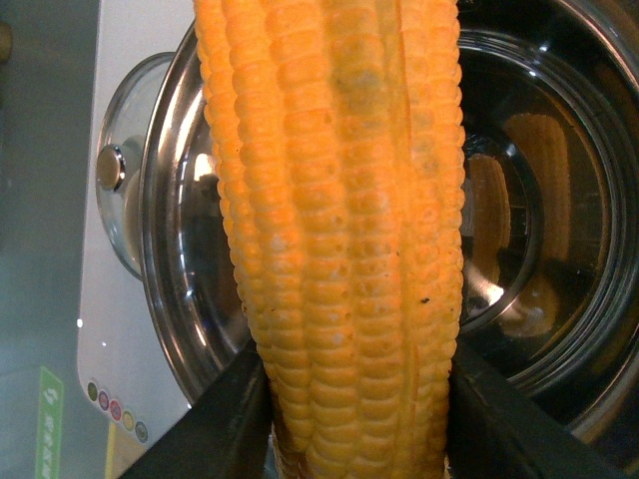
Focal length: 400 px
1. In this photo, does point (322,15) lie less than 0.1 m from the point the shot was taken from? Return a boolean.
true
2. Determine whether point (194,115) is located at a distance greater than 0.09 m from the camera. Return a boolean.
true
3. For my depth test, please say which of point (480,429) and point (151,184) is the farther object.
point (151,184)
4. What's the z-distance of point (220,295) from the camera?
0.223 m
5. Measure how far point (220,295) and point (151,184) are from each other.
0.070 m
